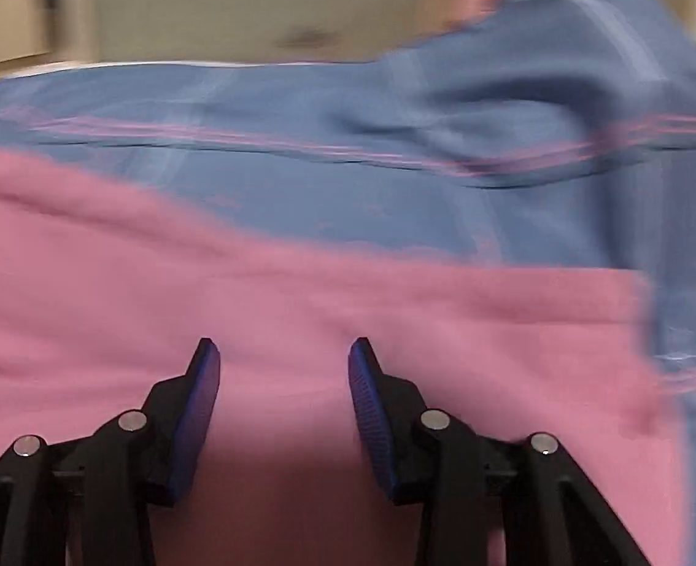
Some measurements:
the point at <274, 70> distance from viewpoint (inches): 23.0
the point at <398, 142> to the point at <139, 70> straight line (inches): 18.1
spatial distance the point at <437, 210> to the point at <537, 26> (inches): 12.9
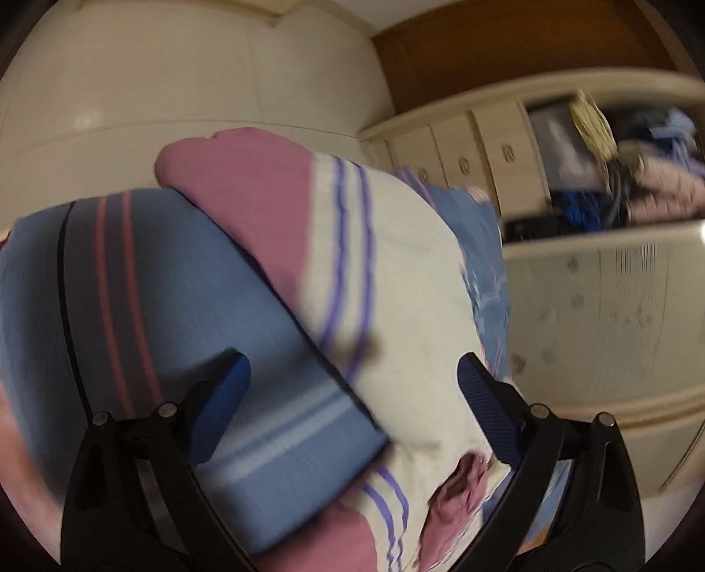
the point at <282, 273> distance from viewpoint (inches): 4.9
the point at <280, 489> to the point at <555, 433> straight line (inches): 4.4
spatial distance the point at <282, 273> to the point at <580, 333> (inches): 49.1
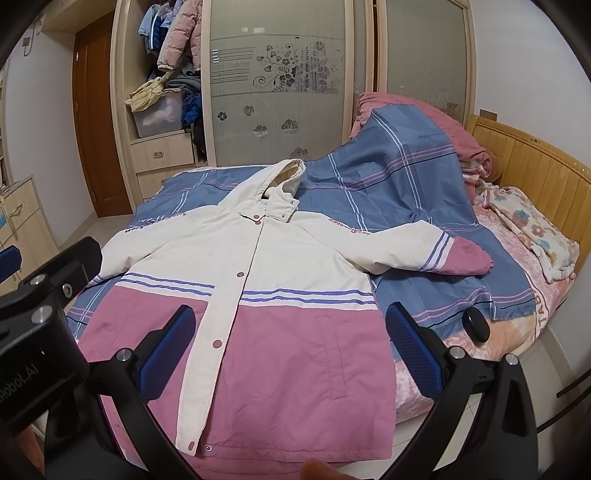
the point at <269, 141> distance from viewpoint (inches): 48.7
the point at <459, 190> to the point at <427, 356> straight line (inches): 36.3
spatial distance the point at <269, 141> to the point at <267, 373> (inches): 48.4
